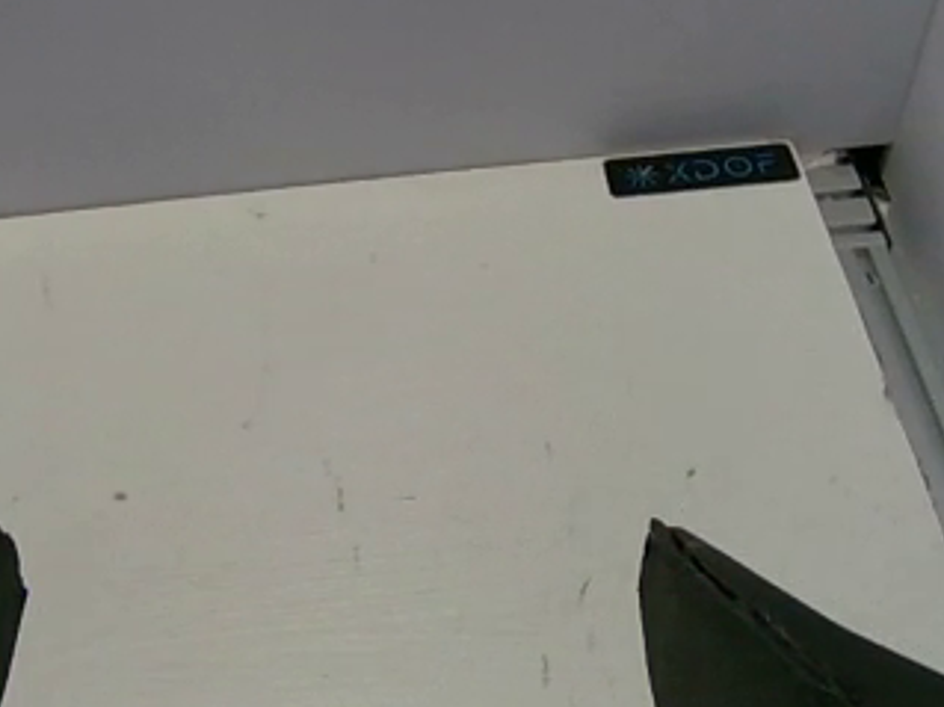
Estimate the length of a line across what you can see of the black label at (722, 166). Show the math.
Real size ≈ 10.9 cm
Edges: (609, 178), (794, 160)
Size in pixels = √((794 - 609)² + (178 - 160)²) = 186 px
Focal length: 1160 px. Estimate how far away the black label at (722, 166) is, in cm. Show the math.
Distance from the camera = focal length · real size / size in pixels = 1160 · 10.9 / 186 = 68.0 cm
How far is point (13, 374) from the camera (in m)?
0.64
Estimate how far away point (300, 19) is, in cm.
61.7
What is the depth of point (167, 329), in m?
0.65
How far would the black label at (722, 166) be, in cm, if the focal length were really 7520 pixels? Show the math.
Distance from the camera = focal length · real size / size in pixels = 7520 · 10.9 / 186 = 440.7 cm
